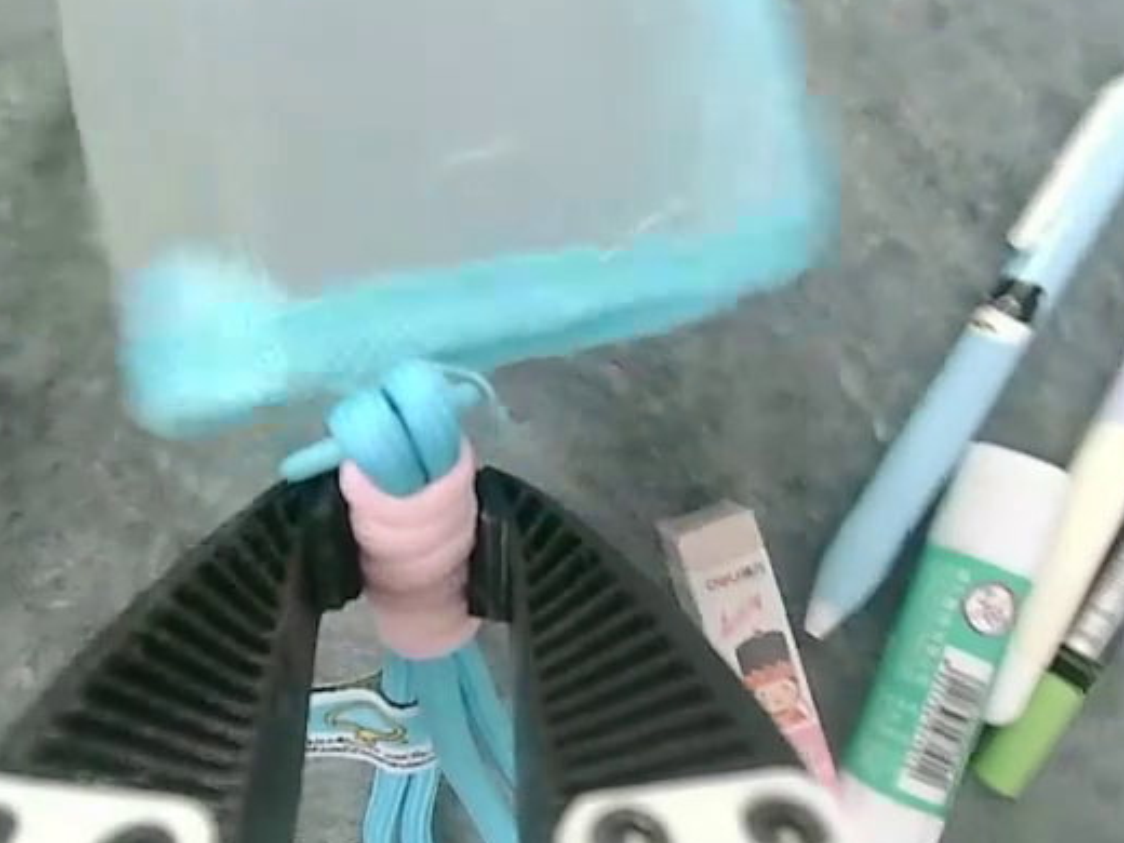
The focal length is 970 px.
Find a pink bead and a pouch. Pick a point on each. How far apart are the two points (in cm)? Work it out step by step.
Pink bead: pixel (413, 576), depth ≈ 12.5 cm
Pouch: pixel (418, 57), depth ≈ 20.3 cm
Difference across the image ≈ 8.9 cm
Depth difference = 20.3 − 12.5 = 7.8 cm
Total distance = √(difference across the image² + depth difference²) = √(8.9² + 7.8²) = 11.8 cm
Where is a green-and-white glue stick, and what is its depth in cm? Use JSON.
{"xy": [947, 662], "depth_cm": 18.9}
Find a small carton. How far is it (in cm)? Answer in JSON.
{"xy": [744, 638], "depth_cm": 18.4}
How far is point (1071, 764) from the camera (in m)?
0.202
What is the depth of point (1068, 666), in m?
0.199
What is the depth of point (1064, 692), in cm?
19.8
